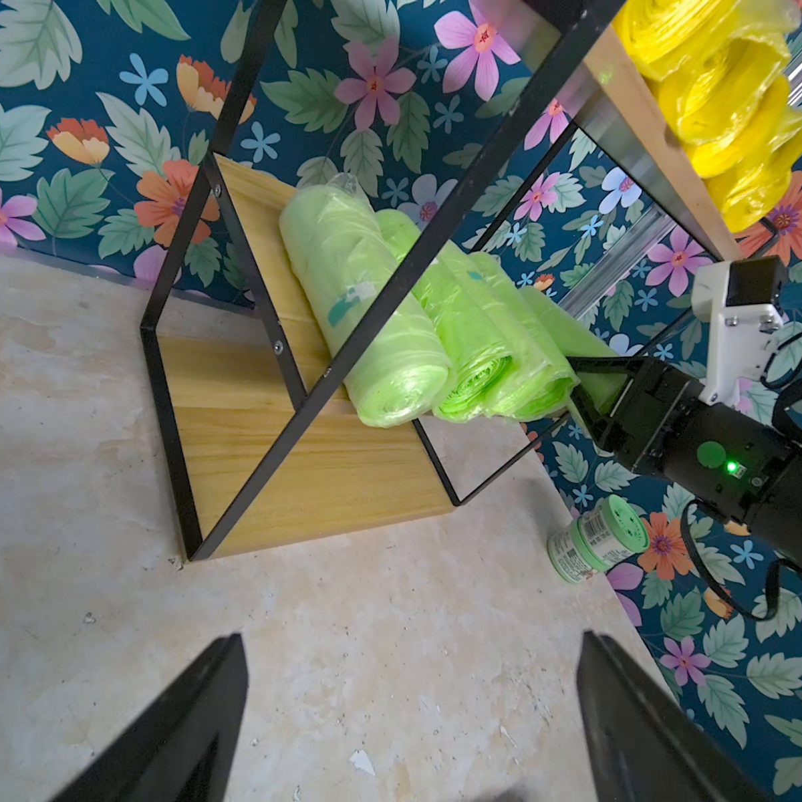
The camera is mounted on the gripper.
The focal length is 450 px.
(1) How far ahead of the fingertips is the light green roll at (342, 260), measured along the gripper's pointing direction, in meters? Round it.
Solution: Around 0.18 m to go.
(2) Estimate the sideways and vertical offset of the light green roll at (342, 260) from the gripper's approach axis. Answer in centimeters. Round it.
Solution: Move 4 cm to the left and 4 cm up.
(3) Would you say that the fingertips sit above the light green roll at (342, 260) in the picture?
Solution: No.
